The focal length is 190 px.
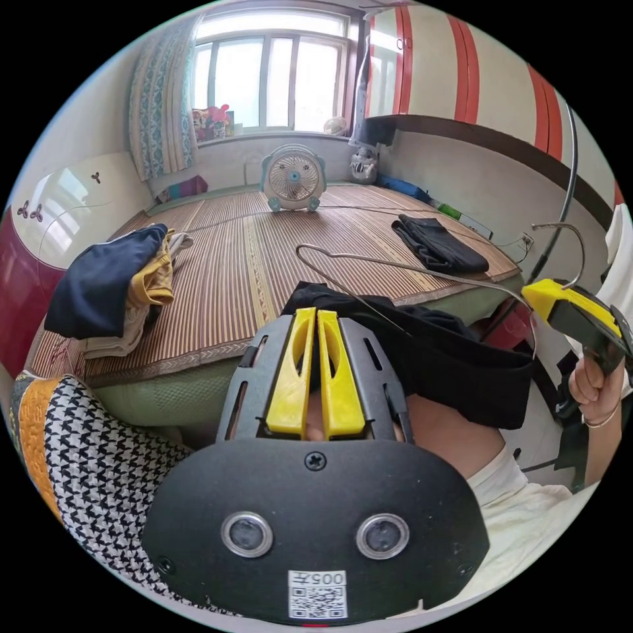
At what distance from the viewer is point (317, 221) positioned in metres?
0.794

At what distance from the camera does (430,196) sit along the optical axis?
142.0cm

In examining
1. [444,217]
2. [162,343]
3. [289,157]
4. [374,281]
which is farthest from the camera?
[444,217]

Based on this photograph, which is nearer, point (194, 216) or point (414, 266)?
point (414, 266)

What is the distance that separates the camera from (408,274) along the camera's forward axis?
0.557m

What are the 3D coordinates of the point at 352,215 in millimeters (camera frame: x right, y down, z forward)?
(181, -545, 879)

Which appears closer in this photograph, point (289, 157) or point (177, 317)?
point (177, 317)

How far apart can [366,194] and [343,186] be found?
0.341m

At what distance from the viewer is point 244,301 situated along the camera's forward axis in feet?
1.430

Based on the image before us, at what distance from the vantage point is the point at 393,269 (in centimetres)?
56.8

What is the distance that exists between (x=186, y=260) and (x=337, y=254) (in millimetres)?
545

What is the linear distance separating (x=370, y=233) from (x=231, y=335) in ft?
2.278

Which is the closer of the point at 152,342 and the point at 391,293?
the point at 152,342

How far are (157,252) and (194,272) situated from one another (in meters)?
0.144

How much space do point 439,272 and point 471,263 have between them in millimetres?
195

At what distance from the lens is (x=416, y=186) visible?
4.521 feet

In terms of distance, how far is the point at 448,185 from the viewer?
1.197 meters

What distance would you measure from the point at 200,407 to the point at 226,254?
1.570 ft

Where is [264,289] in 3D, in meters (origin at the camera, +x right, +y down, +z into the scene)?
(-0.140, -0.080, 0.471)

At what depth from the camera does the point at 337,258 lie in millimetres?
587

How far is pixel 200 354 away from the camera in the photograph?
0.335m

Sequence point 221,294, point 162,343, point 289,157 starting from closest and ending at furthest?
point 162,343 < point 221,294 < point 289,157

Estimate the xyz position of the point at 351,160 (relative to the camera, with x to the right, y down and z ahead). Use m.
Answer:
(0.381, -1.794, 1.616)
